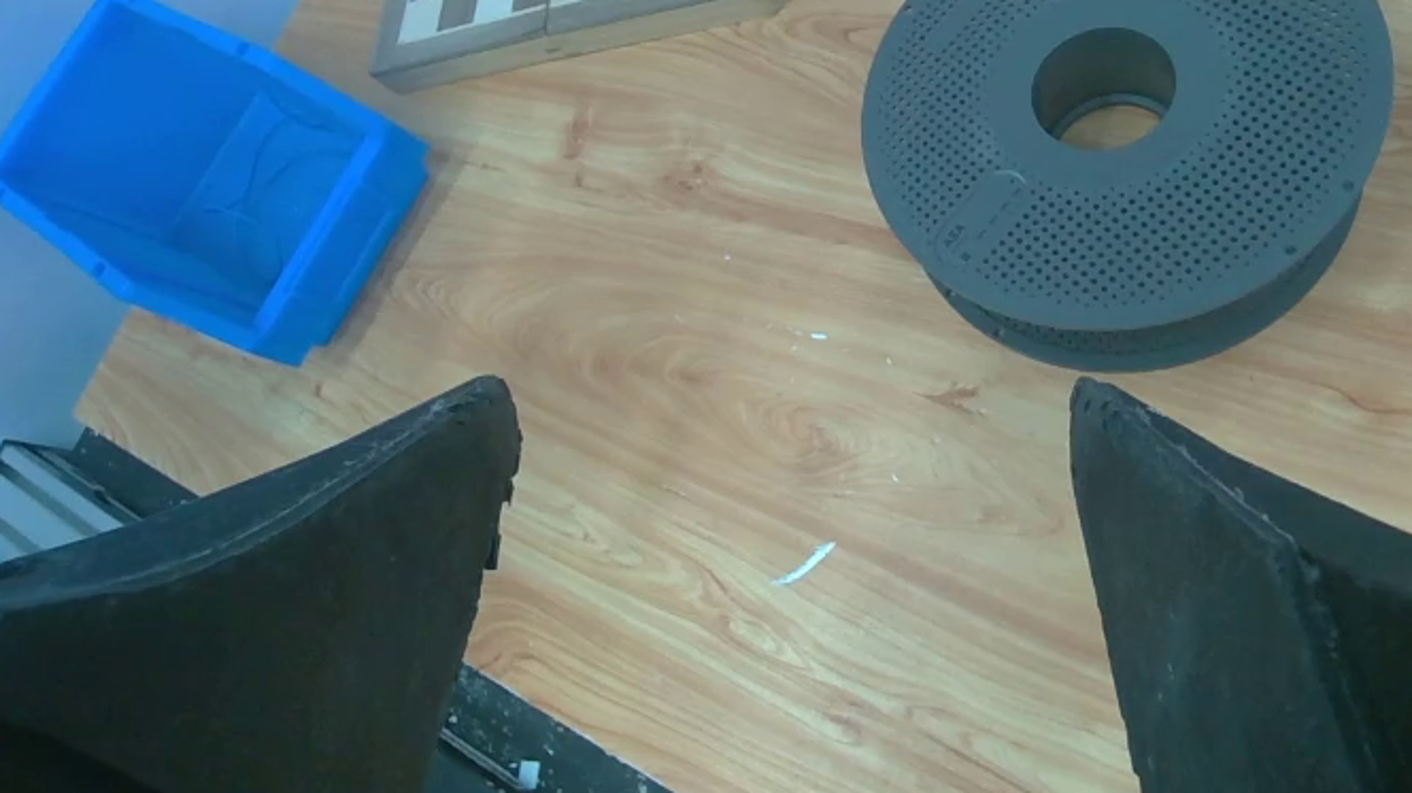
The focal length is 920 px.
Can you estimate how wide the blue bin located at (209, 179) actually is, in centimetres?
Approximately 15.0 centimetres
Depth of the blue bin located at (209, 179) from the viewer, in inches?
Approximately 25.8 inches
